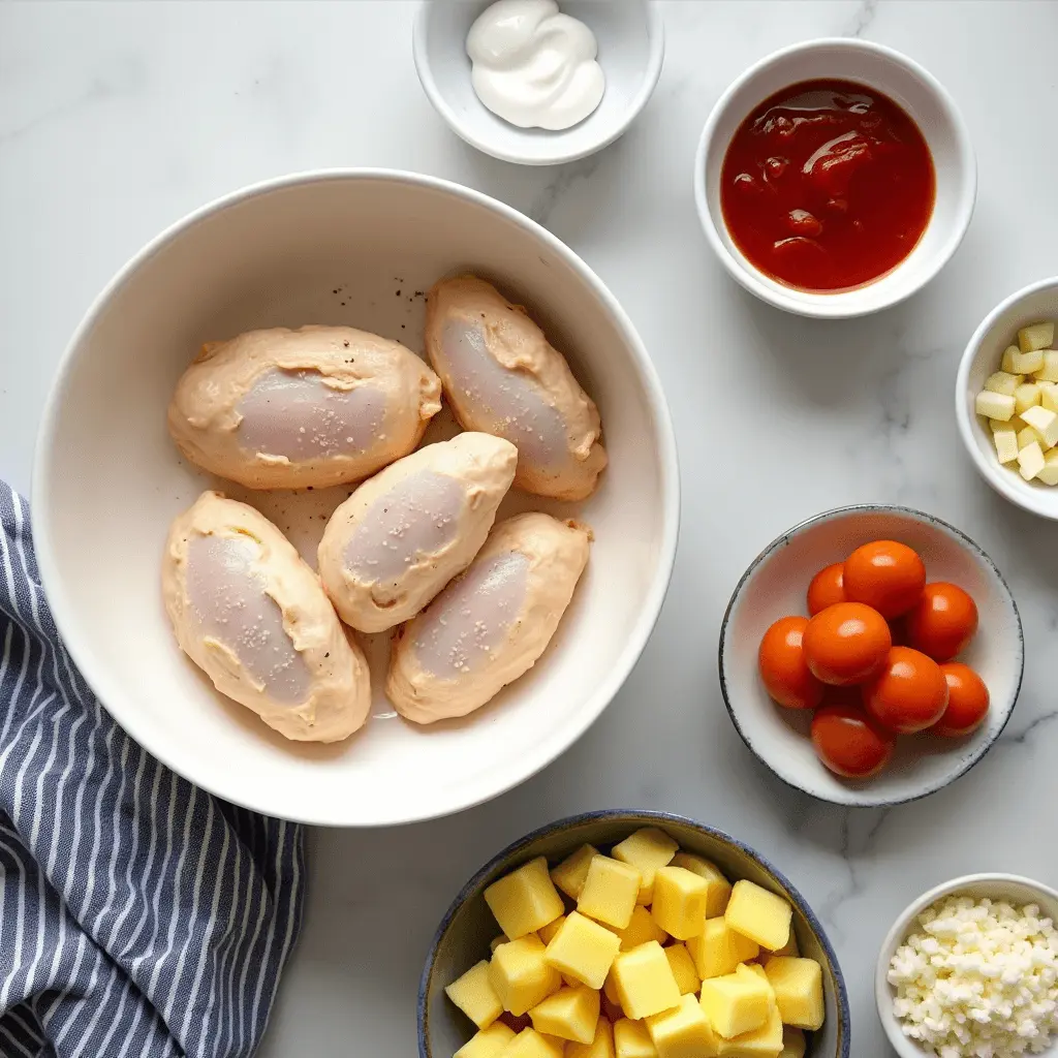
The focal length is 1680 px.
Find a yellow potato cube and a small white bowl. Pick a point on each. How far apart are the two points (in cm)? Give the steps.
Yellow potato cube: pixel (525, 899), depth ≈ 60.0 cm
Small white bowl: pixel (787, 598), depth ≈ 63.5 cm
Gap across the image ≈ 14.5 cm
Depth gap = 63.5 - 60.0 = 3.5 cm
Distance = √(gap across the image² + depth gap²) = √(14.5² + 3.5²) = 14.9 cm
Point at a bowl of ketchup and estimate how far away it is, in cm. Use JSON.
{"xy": [836, 179], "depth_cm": 60.3}
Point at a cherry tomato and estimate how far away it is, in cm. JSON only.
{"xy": [788, 665], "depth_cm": 60.9}
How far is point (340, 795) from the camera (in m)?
0.590
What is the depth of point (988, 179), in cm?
63.5
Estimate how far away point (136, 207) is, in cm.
63.3
